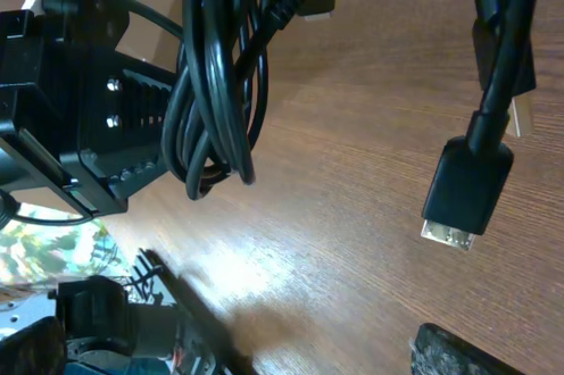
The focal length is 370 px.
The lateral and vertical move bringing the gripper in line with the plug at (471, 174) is 5.4 cm right and 4.2 cm up.
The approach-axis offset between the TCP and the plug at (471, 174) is 0.9 cm.
